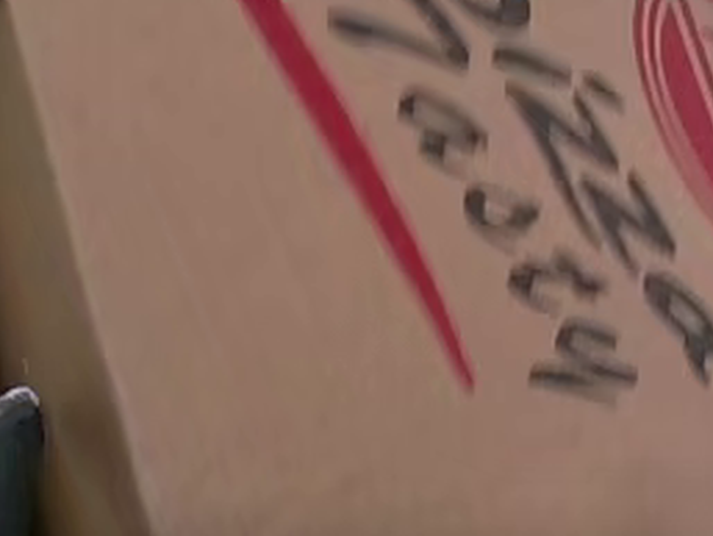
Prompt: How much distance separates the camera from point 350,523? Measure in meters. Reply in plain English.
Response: The estimated depth of point 350,523 from the camera is 0.097 m.

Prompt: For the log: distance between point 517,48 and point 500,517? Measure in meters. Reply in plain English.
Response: The actual distance between point 517,48 and point 500,517 is close to 0.060 m.

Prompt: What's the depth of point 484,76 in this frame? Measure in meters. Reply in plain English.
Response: Point 484,76 has a depth from the camera of 0.131 m.

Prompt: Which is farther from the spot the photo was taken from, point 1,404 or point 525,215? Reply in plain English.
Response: Given point 1,404 and point 525,215, the farther one from the lens is point 525,215.

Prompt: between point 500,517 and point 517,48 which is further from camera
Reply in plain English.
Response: Ranking point 500,517 and point 517,48 by depth, the farther comes out as point 517,48.

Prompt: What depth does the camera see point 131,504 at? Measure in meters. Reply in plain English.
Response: The camera is separated from point 131,504 by 0.089 m.

